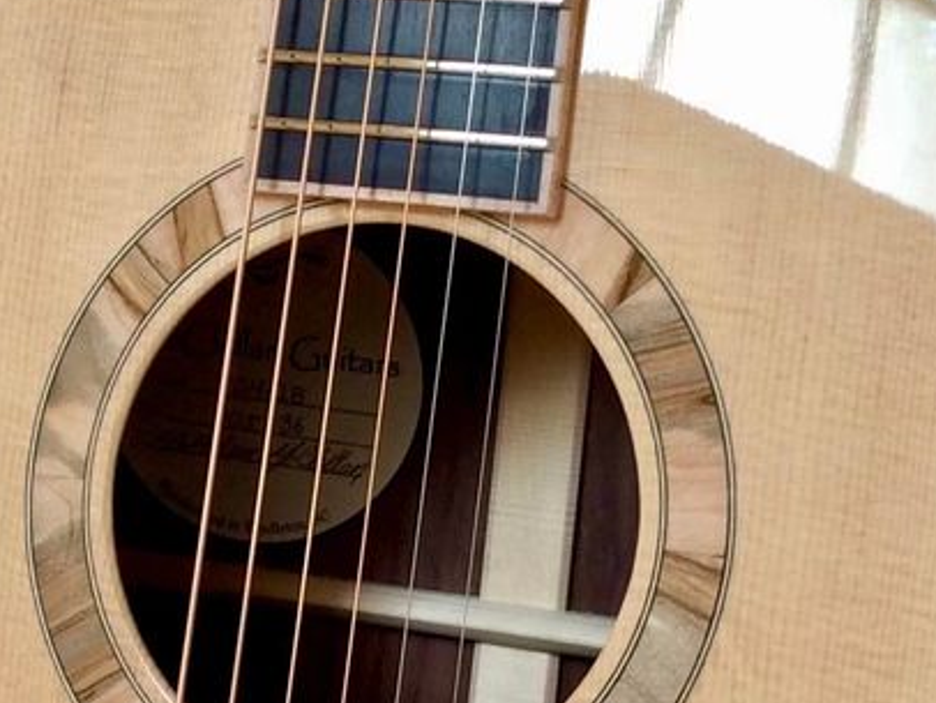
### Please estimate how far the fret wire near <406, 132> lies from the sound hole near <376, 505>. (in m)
The fret wire near <406, 132> and the sound hole near <376, 505> sit about 0.104m from each other.

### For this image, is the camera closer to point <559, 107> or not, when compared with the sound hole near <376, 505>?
Yes

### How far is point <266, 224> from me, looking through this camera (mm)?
From the viewpoint of this photo, point <266, 224> is 581mm away.

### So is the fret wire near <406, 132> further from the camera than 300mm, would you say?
Yes

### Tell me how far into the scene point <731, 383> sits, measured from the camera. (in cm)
In camera coordinates, point <731, 383> has a depth of 54.8cm.

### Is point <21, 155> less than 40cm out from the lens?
No

